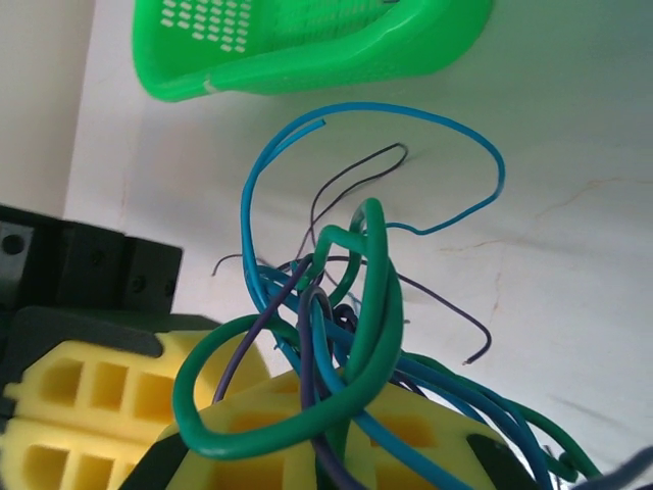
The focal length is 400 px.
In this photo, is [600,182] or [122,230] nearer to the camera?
[600,182]

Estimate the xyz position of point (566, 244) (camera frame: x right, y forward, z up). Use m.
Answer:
(0.119, 0.195, 0.000)

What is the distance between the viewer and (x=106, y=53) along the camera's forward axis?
571 mm

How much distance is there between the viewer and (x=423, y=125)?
0.248 meters

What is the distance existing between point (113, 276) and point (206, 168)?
10.66 inches

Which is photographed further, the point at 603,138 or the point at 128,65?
the point at 128,65

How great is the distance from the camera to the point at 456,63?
237mm

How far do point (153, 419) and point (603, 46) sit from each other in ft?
0.792

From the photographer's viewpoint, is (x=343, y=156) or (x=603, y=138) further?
(x=343, y=156)

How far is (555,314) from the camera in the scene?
0.645 feet

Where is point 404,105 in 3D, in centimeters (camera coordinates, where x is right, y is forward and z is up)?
(5.1, 25.8, 9.0)

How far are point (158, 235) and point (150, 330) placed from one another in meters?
0.376

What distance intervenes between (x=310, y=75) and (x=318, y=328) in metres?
0.146

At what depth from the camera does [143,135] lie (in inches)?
19.01

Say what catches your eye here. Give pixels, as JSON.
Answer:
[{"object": "cables", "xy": [324, 306]}]

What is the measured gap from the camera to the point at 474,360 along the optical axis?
0.720 ft

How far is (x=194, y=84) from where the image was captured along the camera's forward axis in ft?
0.775

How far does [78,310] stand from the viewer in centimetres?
10.1
